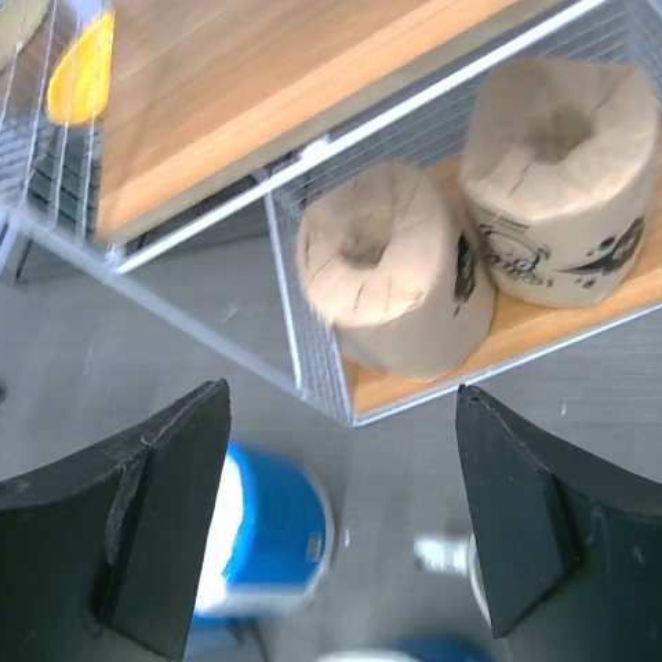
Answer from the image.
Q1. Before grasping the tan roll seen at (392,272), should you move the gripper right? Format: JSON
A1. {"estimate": true}

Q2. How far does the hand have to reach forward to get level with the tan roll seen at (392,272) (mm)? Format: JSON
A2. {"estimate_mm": 133}

